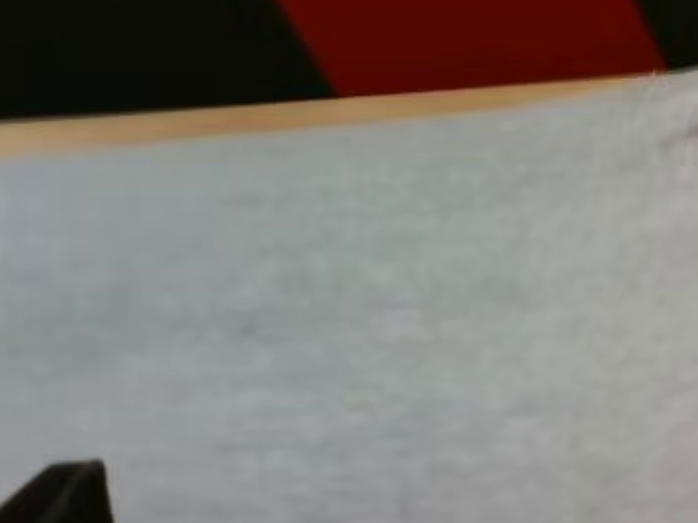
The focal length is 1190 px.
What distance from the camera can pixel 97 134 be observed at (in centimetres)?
78.8

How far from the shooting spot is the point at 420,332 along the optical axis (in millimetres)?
597

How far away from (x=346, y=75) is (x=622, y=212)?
28.3 centimetres

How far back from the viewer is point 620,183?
669mm

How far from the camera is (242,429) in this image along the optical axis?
562mm

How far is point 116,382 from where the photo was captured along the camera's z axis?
60.0 cm

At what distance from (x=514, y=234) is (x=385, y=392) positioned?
5.23 inches

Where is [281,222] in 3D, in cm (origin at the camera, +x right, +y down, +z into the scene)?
(-3.9, -2.3, 68.6)

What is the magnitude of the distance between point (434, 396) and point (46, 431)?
18.9cm

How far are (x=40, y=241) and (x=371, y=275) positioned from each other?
0.20 m

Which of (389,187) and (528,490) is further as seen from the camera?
(389,187)

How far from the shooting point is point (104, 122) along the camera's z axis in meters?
0.80

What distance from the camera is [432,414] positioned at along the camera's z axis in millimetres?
552

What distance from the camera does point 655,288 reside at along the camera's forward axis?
59.7 cm

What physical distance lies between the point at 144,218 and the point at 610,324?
28.4cm

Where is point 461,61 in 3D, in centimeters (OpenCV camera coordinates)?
(8.0, -14.2, 85.0)

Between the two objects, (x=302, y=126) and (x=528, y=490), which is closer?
(x=528, y=490)

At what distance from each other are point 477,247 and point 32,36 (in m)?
0.41

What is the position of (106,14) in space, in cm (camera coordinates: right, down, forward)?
(-17.2, -17.5, 85.3)

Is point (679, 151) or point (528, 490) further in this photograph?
point (679, 151)

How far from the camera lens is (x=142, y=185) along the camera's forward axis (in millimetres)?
734
